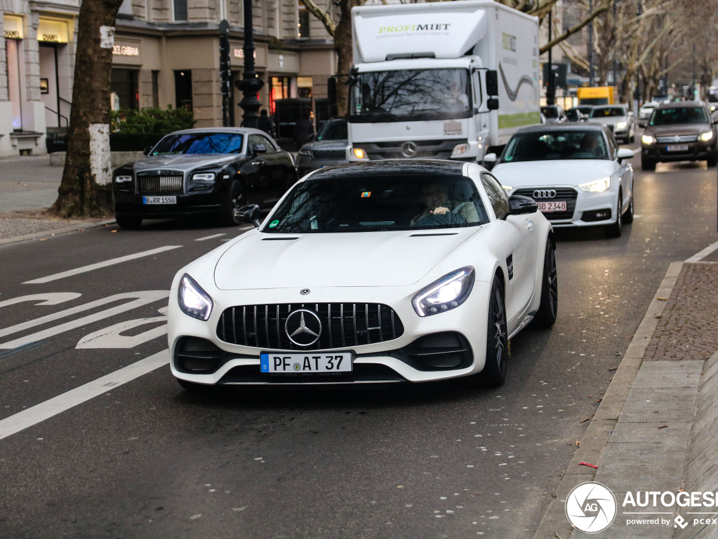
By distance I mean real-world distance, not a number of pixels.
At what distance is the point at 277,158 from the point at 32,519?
15.6 m

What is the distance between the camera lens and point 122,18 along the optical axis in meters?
42.8

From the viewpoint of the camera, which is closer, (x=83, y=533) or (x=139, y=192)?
(x=83, y=533)

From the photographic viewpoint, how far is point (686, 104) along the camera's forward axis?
30.8 m

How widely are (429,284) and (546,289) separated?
245 cm

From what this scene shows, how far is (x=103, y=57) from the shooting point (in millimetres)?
19403

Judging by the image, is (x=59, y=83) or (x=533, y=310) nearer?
(x=533, y=310)

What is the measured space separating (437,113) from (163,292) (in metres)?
9.75

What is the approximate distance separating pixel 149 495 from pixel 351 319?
1598 mm

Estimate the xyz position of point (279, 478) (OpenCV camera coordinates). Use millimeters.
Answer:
(-357, 938, 5109)

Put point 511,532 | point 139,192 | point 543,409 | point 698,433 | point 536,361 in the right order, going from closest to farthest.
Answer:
point 511,532
point 698,433
point 543,409
point 536,361
point 139,192

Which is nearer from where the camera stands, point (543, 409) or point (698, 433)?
point (698, 433)

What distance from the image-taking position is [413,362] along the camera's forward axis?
20.2 ft

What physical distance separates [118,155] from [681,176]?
14.4m

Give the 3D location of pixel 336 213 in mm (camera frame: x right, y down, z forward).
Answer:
(-151, -374, 7574)

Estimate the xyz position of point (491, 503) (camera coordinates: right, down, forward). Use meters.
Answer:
(0.55, 0.97, 4.72)

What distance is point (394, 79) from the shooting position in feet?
65.3

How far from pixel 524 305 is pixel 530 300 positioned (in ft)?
0.77

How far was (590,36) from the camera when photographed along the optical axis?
75513 millimetres

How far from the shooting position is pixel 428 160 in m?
8.20

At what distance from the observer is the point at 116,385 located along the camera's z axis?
23.2 ft

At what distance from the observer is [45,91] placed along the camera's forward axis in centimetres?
3915

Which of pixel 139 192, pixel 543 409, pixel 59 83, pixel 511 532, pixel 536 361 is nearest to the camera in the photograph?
pixel 511 532
